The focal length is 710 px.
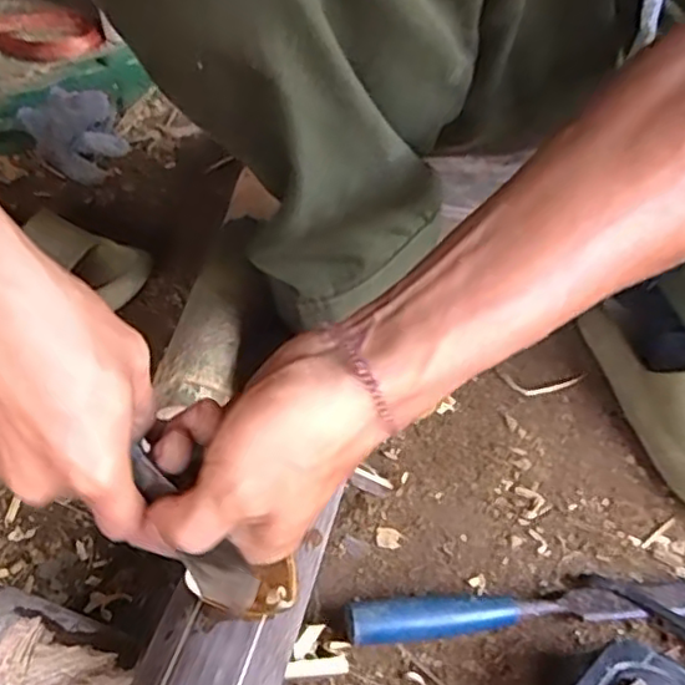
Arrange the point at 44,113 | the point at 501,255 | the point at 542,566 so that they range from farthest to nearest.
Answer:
the point at 44,113 → the point at 542,566 → the point at 501,255

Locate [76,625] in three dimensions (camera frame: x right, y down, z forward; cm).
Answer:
(-14.1, 15.2, 34.2)

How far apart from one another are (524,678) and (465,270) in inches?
10.69

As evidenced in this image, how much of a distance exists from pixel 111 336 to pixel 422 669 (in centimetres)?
29.6

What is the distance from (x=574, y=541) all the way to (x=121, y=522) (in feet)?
1.119

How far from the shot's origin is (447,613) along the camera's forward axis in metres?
0.426

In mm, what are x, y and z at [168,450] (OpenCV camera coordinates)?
(-69, 43, 270)

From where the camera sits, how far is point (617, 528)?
0.515 meters

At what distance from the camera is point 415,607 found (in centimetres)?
42.4

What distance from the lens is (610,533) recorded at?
1.679ft

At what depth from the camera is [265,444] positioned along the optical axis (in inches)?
9.78

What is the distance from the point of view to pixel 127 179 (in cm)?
80.1

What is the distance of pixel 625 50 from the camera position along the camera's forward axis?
416mm

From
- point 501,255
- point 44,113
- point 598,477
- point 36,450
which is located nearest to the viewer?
point 36,450

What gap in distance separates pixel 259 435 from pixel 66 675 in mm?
191

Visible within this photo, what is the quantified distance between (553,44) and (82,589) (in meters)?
0.390

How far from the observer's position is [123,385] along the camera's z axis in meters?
0.245

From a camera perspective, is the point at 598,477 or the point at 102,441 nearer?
the point at 102,441

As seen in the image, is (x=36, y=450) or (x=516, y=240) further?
(x=516, y=240)

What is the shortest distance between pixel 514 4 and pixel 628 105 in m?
0.057

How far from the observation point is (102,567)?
17.09 inches

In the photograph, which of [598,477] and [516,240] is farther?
[598,477]

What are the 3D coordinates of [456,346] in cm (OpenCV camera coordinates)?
(3.7, 0.5, 26.7)
